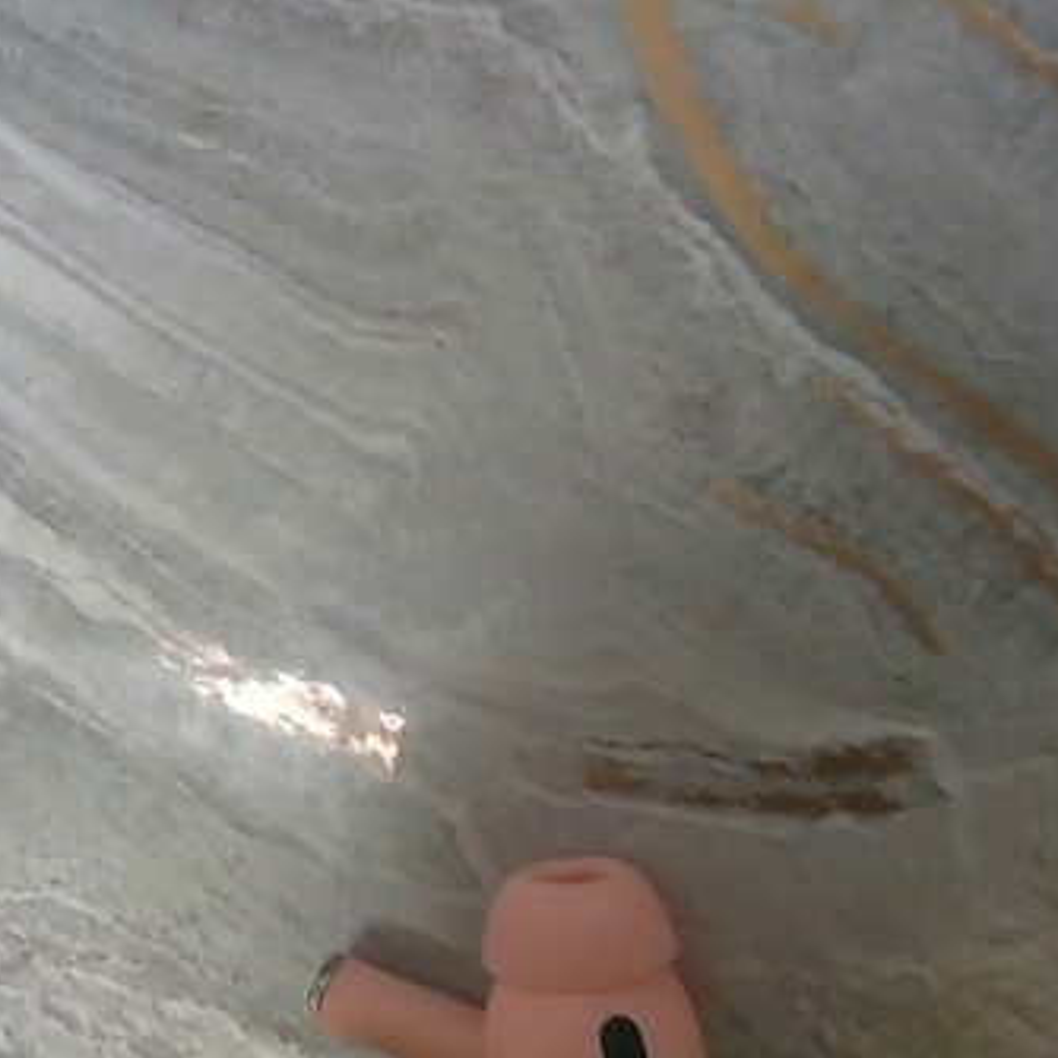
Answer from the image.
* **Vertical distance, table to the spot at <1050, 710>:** 0.0 centimeters
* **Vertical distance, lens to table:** 7.9 centimeters
